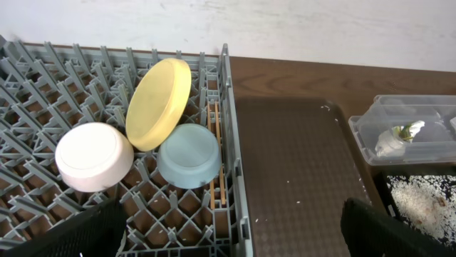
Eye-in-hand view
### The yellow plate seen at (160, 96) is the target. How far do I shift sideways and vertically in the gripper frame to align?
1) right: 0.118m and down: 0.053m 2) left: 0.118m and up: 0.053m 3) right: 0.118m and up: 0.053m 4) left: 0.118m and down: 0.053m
4

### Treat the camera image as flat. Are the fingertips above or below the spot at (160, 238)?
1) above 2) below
1

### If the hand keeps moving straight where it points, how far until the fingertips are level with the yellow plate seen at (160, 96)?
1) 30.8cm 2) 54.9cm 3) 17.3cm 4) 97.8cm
1

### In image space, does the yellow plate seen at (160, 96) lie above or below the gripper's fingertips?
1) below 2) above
2

